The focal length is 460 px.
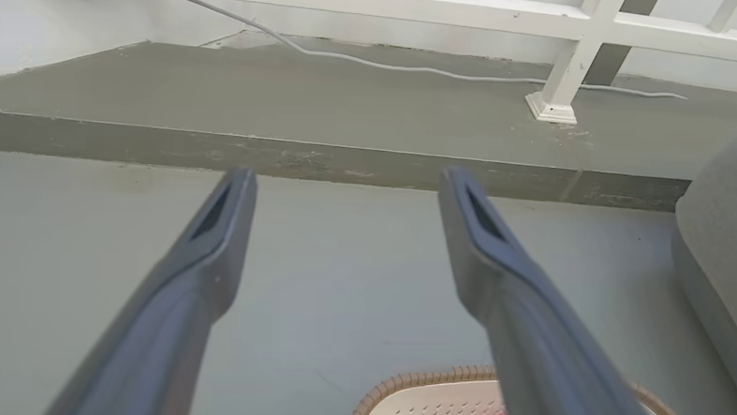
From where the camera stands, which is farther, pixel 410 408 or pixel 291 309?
pixel 291 309

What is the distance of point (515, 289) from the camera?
77mm

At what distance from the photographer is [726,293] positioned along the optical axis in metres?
0.542

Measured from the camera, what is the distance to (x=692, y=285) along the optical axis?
609mm

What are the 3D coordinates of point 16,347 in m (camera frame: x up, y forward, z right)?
(-0.155, 0.476, -0.385)

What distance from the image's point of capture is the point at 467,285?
0.292 ft

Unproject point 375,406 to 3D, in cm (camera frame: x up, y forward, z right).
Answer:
(-15.3, 37.1, 0.4)

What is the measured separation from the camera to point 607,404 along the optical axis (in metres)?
0.061

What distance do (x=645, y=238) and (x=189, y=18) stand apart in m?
0.865

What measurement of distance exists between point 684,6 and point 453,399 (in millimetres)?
951

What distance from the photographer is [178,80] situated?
0.718 m

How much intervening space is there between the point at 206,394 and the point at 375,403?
0.217 m

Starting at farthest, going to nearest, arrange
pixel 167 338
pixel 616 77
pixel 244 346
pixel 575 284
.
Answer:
pixel 616 77 → pixel 575 284 → pixel 244 346 → pixel 167 338

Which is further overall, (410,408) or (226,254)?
(410,408)

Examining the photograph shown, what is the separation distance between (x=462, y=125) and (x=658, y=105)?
1.455 feet

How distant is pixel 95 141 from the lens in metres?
0.640

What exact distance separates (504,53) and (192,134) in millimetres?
681

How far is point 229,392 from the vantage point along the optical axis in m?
0.494

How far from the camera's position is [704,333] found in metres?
0.649

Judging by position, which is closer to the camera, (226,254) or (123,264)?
(226,254)

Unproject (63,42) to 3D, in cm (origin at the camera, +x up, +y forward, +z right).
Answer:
(27.0, 68.0, -50.5)

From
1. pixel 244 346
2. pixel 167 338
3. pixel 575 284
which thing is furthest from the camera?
pixel 575 284

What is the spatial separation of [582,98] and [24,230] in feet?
3.096
